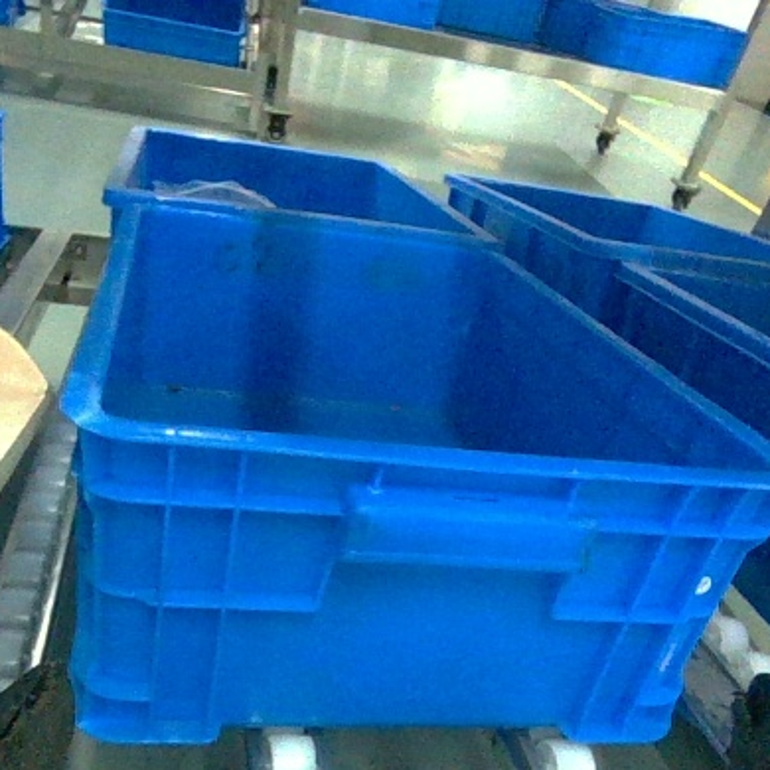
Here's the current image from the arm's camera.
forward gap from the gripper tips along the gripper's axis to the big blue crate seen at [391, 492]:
7.8 inches
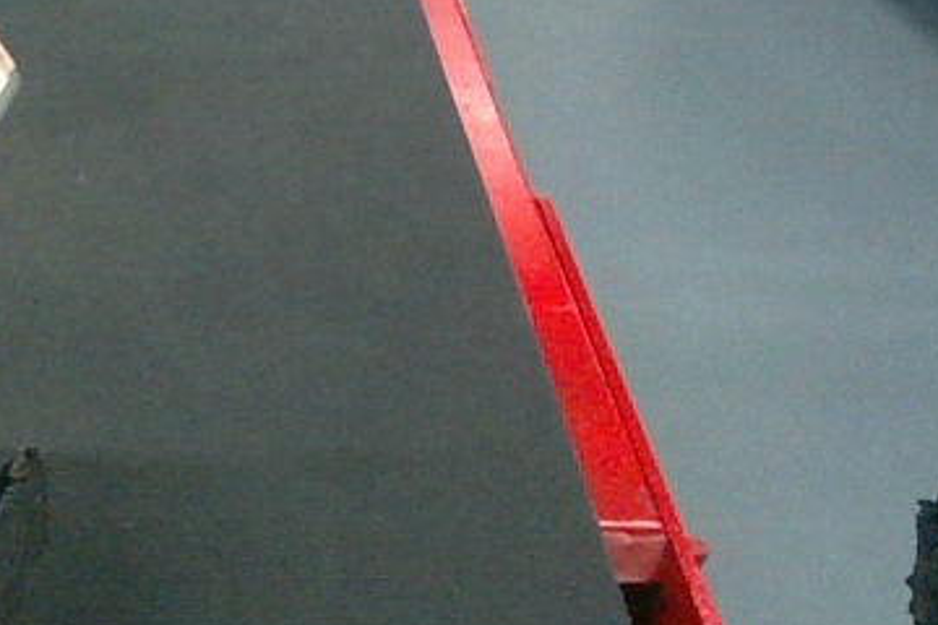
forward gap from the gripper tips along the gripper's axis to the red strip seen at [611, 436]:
10.9 inches
